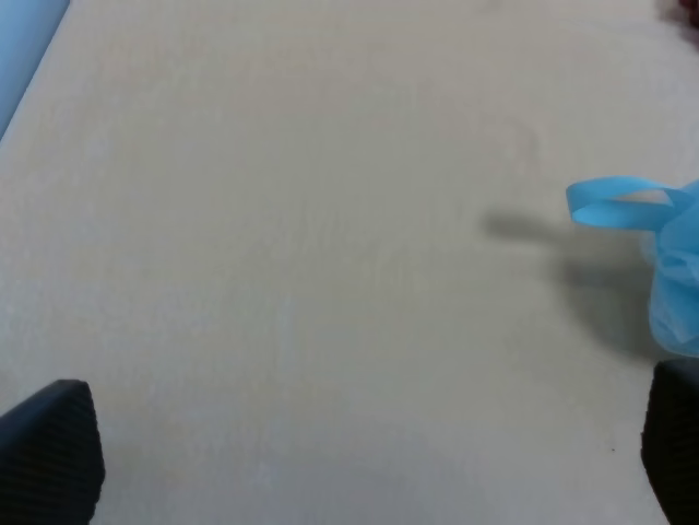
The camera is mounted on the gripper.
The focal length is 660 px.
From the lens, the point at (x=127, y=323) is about 0.39 metres away.
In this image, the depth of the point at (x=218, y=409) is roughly 0.37 metres.
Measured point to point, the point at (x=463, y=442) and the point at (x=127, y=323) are 0.20 metres apart.
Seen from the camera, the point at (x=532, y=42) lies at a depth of 0.53 metres.
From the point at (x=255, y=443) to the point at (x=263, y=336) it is 0.06 metres.
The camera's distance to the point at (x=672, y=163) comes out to 0.47 metres.
